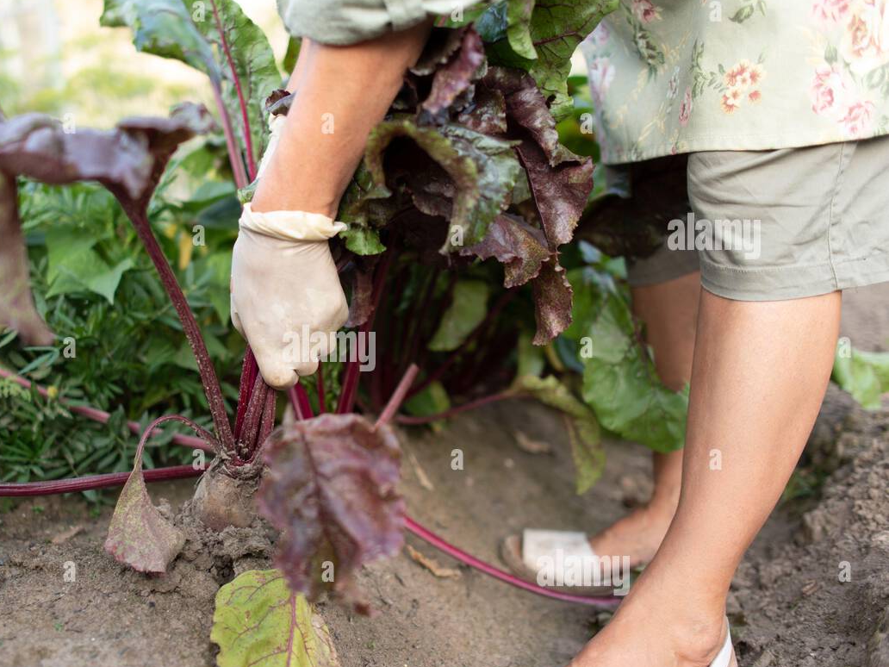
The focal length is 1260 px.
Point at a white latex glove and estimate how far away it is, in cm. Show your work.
Position in the image: (285, 292)
Opposite edges: (281, 211), (290, 383)
Span in pixels = √((290 − 281)² + (383 − 211)²) = 172 px
Physical span ≈ 12.7 cm
Distance = focal length × physical span ÷ span in pixels = 1260 × 12.7 ÷ 172 = 93.0 cm
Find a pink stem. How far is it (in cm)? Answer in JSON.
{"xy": [42, 486], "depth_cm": 106.7}
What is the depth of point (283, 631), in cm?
90.2
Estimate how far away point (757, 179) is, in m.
0.898
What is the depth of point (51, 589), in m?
0.964
